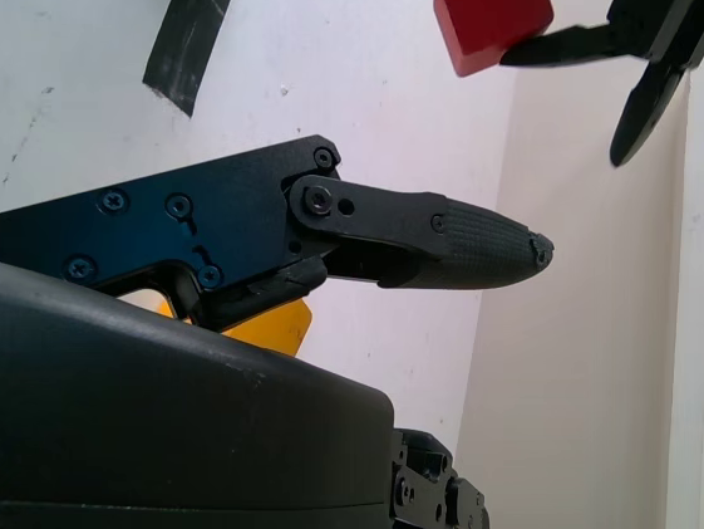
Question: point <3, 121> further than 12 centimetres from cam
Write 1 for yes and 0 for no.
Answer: 1

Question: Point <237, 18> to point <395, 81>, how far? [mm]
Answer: Roughly 187 millimetres.

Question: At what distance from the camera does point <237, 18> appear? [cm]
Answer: 25.3 centimetres.

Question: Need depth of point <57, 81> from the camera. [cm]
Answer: 17.9 centimetres from the camera.

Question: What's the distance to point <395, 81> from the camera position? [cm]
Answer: It's 41.2 centimetres away.

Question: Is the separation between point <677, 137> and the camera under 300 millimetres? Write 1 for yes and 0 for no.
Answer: 0

